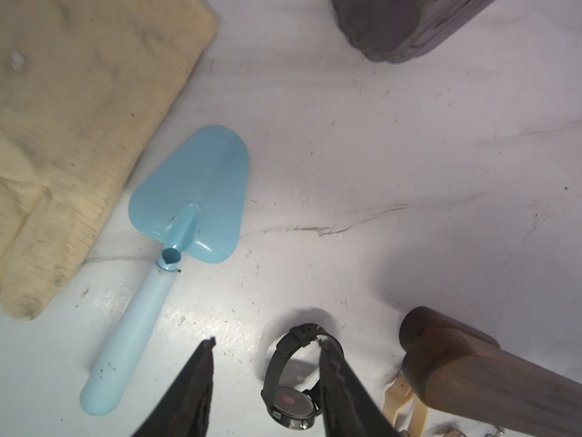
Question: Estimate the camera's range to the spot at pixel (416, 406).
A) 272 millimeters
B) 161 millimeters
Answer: A

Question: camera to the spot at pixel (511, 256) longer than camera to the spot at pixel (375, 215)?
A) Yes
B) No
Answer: A

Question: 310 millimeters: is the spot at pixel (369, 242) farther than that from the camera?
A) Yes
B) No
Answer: B

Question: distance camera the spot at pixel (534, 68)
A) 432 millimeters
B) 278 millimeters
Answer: B

